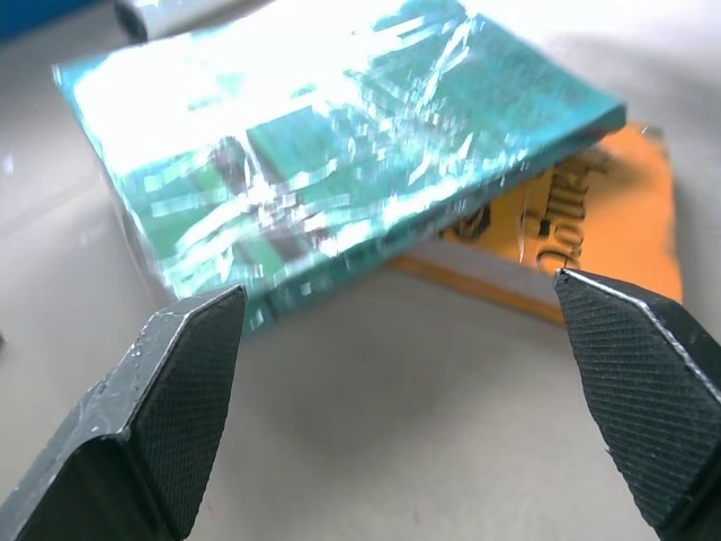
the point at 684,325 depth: 6.8 centimetres
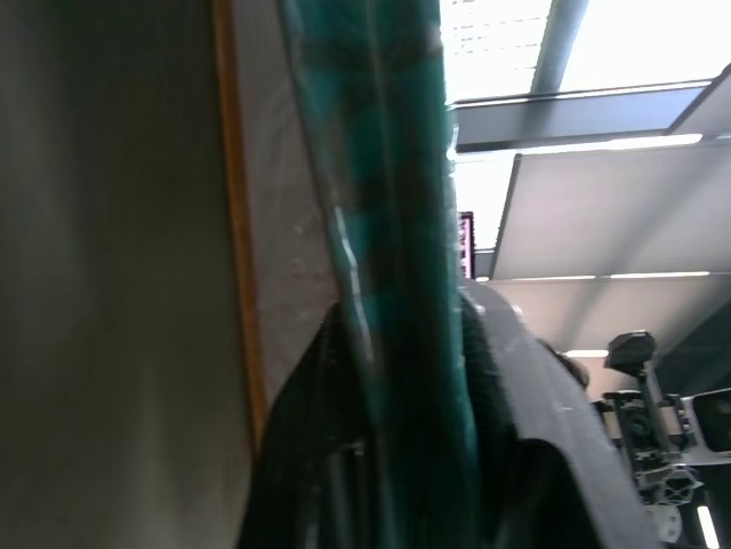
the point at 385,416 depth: 6.7 centimetres
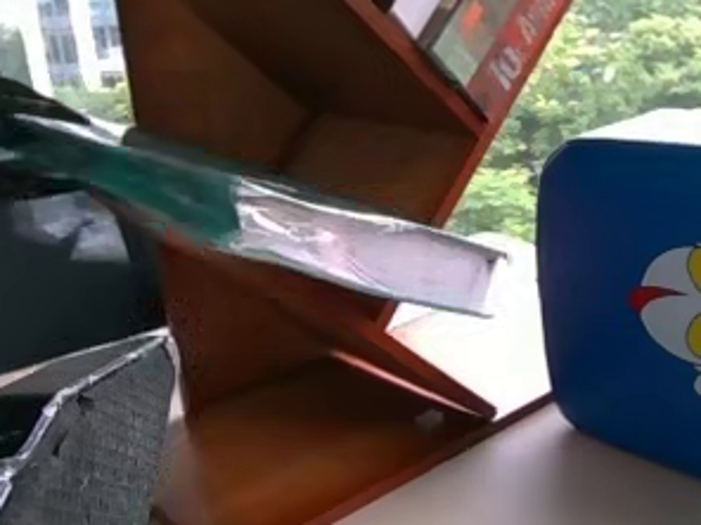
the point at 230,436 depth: 53.4 centimetres
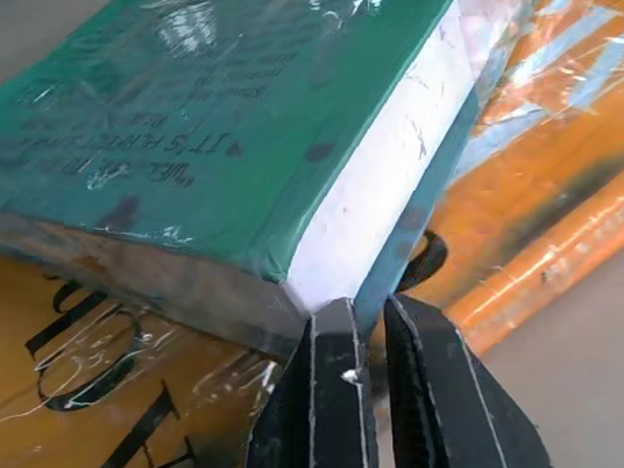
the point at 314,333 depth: 7.8 centimetres
